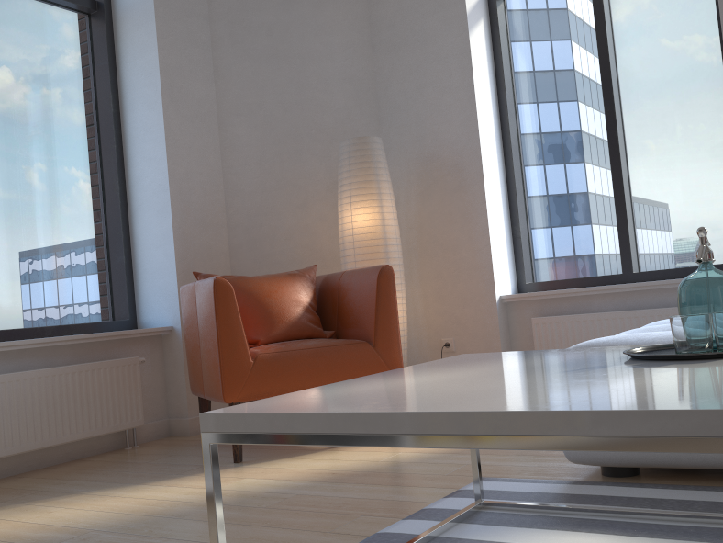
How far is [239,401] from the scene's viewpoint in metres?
3.42

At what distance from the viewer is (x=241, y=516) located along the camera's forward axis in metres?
2.49

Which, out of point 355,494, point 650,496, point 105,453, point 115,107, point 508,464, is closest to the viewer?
point 650,496

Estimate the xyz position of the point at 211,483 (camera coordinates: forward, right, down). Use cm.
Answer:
(141, -26, 37)

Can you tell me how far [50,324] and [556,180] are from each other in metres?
3.01

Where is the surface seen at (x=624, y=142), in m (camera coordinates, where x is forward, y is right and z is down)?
(4.73, 1.50, -0.74)

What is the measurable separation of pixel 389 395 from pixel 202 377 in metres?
2.47

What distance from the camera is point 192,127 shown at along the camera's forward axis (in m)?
4.64

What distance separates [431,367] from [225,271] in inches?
117

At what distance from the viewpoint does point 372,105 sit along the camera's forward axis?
16.6ft

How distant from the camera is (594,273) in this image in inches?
190

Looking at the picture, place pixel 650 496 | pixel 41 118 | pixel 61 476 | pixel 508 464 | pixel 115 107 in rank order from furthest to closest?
pixel 115 107, pixel 41 118, pixel 61 476, pixel 508 464, pixel 650 496

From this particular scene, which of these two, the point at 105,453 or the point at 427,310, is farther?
the point at 427,310

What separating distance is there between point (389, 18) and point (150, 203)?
73.0 inches

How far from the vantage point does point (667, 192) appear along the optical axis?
15.1 ft

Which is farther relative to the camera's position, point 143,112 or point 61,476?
point 143,112

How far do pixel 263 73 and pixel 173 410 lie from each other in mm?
2062

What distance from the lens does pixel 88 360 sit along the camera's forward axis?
4031 mm

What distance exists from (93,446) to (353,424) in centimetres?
310

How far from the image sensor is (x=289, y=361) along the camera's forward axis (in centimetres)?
352

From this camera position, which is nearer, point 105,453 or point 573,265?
point 105,453

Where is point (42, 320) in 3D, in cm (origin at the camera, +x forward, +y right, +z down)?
(419, -167, 25)

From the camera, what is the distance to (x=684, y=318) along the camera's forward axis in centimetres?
160
